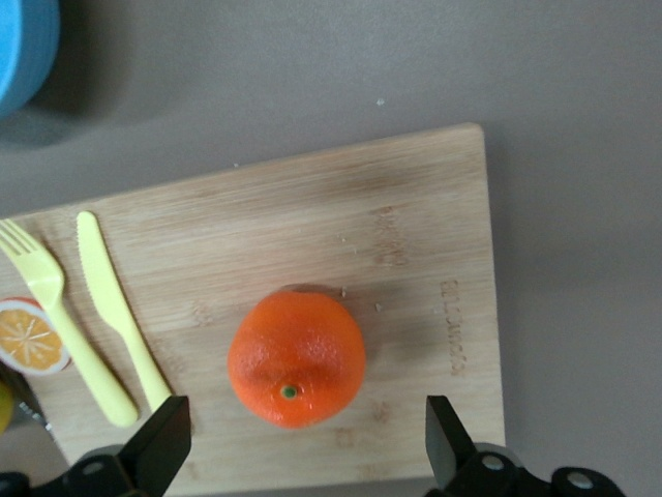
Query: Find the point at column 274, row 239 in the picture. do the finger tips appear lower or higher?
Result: lower
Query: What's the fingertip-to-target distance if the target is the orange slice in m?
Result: about 0.213 m
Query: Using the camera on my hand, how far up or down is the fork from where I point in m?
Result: up: 0.015 m
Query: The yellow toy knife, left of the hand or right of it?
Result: left
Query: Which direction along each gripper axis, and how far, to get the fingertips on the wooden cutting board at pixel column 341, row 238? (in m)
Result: right: 0.014 m, up: 0.064 m, forward: 0.070 m
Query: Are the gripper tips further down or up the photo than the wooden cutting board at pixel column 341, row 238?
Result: down
